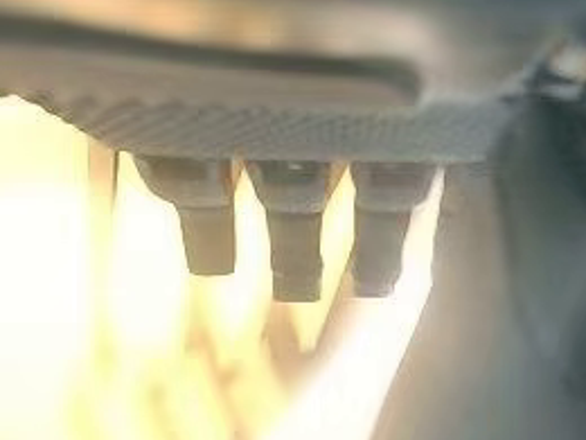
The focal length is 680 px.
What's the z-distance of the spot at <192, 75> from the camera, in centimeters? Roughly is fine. approx. 7 centimeters
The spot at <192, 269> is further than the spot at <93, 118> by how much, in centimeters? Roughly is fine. approx. 6 centimeters
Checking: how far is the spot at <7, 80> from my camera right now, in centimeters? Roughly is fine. approx. 7 centimeters
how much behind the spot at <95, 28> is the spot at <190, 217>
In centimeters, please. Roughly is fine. approx. 6 centimeters
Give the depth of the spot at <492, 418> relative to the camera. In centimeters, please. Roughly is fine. approx. 6 centimeters
